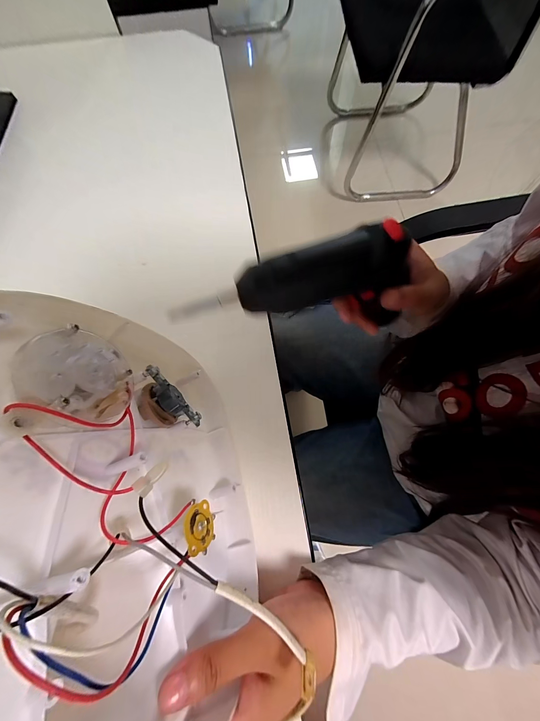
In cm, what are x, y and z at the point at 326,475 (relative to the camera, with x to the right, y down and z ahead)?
(9.0, 18.2, 43.2)

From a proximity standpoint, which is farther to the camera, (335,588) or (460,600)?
(460,600)

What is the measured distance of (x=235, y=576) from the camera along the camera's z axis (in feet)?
0.657

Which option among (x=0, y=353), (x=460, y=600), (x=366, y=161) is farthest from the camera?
(x=366, y=161)

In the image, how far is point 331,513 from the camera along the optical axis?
0.420m

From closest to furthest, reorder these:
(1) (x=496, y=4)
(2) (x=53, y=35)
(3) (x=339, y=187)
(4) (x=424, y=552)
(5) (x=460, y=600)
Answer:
(5) (x=460, y=600)
(4) (x=424, y=552)
(2) (x=53, y=35)
(1) (x=496, y=4)
(3) (x=339, y=187)

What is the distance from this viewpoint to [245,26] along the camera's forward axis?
159.0 cm

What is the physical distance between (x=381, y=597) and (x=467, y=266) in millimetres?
295

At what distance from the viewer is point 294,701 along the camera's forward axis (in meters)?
0.149

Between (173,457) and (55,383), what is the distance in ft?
0.362

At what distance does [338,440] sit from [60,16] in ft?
2.456

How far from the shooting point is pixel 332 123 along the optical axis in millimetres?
1340

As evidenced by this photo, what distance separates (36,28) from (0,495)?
2.139 ft

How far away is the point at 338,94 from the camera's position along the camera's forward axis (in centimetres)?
206.2

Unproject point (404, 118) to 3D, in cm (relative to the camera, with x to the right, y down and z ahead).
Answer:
(64.8, -116.5, 130.4)

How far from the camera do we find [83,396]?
133mm

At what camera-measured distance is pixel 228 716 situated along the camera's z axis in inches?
5.52

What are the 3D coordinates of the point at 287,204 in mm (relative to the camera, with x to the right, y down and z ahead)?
(91, -809, 1409)

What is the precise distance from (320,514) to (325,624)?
27.7 centimetres

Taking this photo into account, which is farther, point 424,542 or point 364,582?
point 424,542

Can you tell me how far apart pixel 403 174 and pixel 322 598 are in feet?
5.927

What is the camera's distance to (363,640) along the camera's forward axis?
6.59 inches
